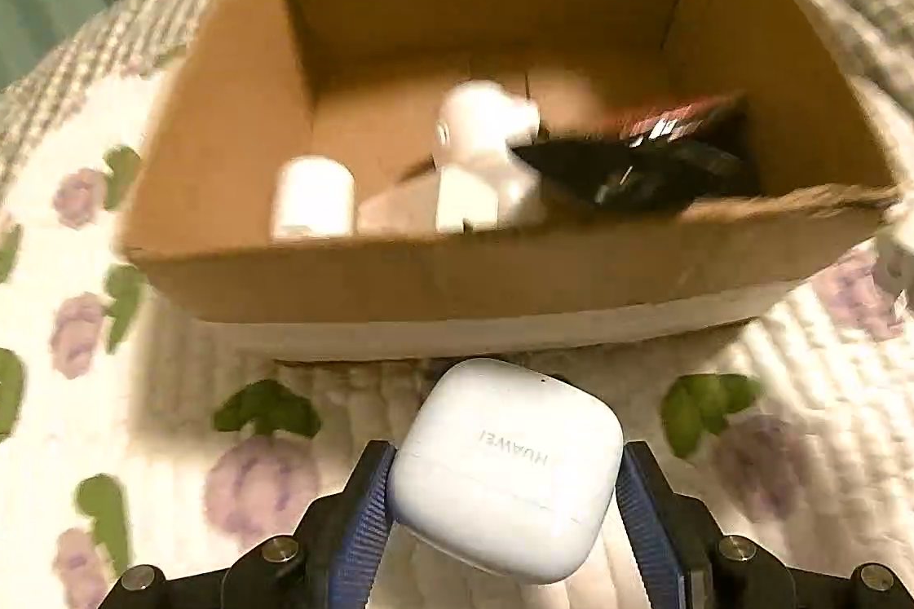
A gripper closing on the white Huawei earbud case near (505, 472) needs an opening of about 4.4 centimeters.
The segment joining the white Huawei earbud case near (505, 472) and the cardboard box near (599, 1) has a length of 25.2 centimeters.
